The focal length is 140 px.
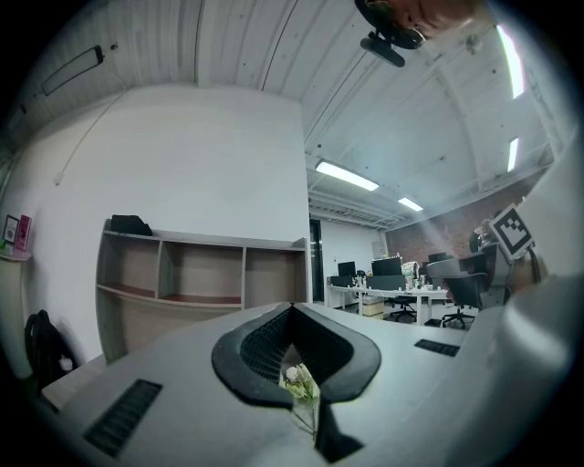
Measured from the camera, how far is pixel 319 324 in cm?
7.1

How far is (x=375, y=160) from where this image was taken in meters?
1.94

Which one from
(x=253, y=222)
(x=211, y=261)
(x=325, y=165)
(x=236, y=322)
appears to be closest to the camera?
(x=236, y=322)

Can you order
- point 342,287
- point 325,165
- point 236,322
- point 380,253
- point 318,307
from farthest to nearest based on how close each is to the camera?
point 380,253 > point 342,287 > point 325,165 > point 318,307 > point 236,322

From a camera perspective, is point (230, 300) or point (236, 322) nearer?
point (236, 322)

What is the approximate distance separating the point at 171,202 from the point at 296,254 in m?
0.65

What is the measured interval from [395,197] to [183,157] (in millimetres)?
3772

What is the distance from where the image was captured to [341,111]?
125.5 centimetres

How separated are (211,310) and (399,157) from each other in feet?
9.74

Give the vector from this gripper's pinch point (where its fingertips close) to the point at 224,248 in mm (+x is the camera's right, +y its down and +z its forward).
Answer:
(-279, 12, 410)

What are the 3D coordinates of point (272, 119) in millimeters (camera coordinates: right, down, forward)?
(-149, -898, 906)

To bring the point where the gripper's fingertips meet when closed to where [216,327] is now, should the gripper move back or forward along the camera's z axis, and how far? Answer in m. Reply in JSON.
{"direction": "back", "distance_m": 0.049}

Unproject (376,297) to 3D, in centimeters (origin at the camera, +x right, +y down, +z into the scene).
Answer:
(167.5, 129.1, 229.4)

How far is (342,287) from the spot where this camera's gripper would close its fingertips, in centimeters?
332.3

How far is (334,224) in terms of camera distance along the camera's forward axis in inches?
162.37

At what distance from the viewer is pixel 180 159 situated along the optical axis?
1.860 feet

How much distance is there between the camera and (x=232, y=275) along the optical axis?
56.0 centimetres

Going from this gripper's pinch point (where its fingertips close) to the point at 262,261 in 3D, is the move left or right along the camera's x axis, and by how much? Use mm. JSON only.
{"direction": "left", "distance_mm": 143}

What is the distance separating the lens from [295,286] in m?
0.63

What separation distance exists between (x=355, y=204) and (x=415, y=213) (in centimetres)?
254.4

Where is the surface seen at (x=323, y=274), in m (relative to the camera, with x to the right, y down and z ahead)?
(0.869, 1.127, 3.552)

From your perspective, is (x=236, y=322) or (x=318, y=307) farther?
(x=318, y=307)

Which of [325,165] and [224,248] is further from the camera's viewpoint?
[325,165]

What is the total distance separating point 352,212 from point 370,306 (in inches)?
101.77

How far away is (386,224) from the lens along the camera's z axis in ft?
14.93

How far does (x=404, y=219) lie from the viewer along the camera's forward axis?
396.0 centimetres

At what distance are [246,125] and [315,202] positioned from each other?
107.98 inches
